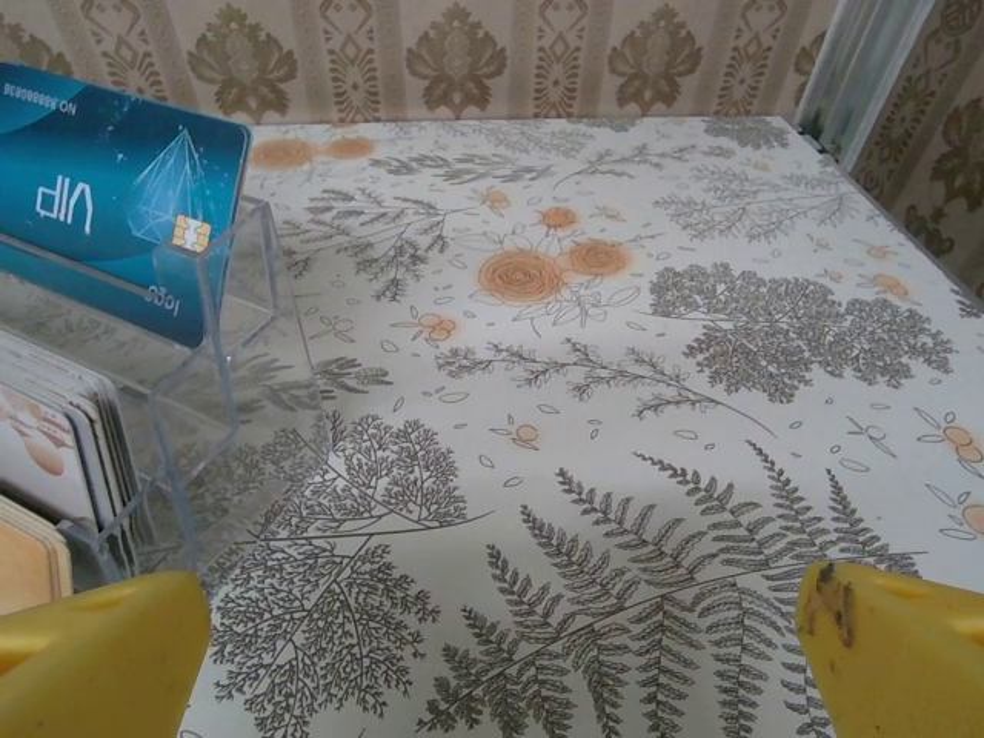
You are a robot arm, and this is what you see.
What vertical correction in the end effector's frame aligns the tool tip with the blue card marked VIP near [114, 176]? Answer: up by 5.2 cm
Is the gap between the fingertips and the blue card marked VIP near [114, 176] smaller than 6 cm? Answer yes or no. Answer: no
